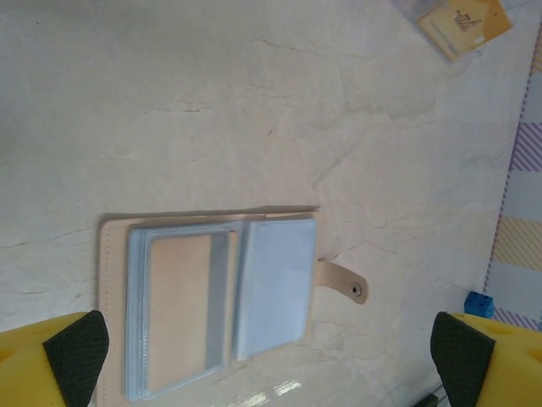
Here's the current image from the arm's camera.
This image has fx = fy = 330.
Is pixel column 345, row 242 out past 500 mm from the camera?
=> No
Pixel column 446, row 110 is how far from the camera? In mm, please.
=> It's roughly 377 mm from the lens.
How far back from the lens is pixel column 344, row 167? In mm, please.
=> I'd estimate 275 mm.
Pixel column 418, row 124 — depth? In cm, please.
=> Around 34.1 cm.
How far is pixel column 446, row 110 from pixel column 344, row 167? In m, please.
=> It's about 0.191 m.
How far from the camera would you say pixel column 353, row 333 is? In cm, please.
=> Estimated at 33.1 cm.
